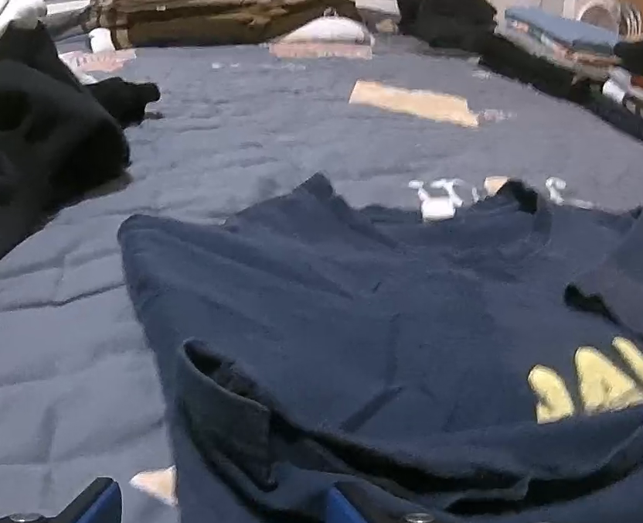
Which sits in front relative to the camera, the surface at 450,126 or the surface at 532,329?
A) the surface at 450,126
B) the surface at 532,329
B

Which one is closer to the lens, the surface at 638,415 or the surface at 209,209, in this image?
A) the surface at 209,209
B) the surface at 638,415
B

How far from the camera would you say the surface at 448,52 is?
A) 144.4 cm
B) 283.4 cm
A

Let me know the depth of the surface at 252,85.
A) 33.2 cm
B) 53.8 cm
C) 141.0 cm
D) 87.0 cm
D

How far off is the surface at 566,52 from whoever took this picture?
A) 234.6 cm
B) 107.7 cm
B

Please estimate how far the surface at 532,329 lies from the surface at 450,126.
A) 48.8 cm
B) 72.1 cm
A

